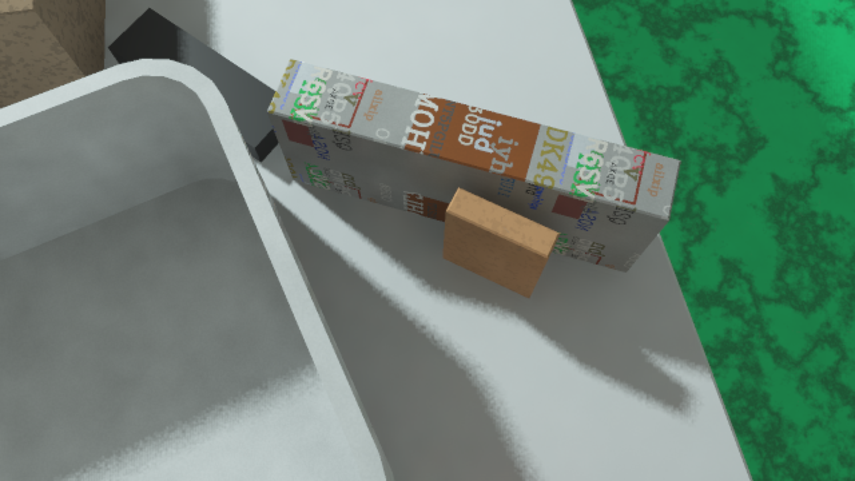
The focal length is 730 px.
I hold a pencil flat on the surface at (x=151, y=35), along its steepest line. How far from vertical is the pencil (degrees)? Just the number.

90

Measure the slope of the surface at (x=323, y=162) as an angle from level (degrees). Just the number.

90

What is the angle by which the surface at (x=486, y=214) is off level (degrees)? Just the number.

0

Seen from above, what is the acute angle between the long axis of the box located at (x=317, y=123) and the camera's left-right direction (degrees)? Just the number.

17

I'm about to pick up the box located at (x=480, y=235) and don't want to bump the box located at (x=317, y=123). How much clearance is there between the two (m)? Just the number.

0.006

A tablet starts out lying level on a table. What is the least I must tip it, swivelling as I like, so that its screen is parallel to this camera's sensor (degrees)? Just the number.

21

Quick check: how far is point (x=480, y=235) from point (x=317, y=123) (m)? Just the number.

0.078

